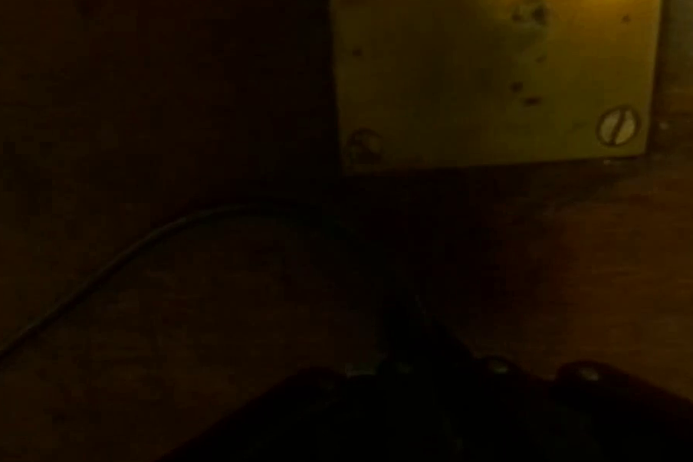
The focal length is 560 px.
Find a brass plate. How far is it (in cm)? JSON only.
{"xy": [493, 85], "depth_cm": 14.2}
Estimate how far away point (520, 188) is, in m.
0.151
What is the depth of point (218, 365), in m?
0.181
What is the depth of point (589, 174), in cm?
14.7
